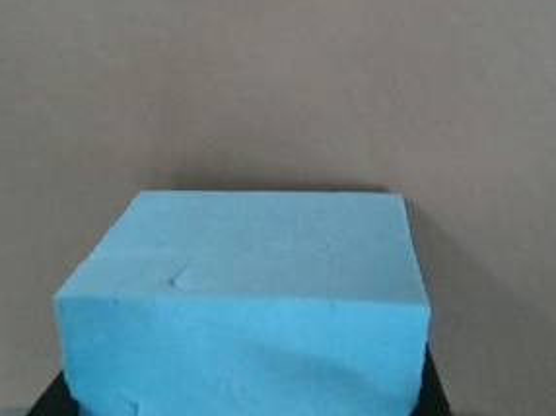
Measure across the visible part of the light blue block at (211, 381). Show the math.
True span ≈ 5.7 cm
Opposite edges: (69, 381), (418, 381)
Apparent span = 418 − 69 = 349 px
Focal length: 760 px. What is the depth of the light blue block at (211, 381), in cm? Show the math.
Distance = focal length × true span ÷ apparent span = 760 × 5.7 ÷ 349 = 12.4 cm
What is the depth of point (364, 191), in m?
0.181
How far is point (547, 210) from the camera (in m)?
0.178
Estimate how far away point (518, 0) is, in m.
0.171
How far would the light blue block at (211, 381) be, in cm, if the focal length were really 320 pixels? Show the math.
Distance = focal length × true span ÷ apparent span = 320 × 5.7 ÷ 349 = 5.2 cm
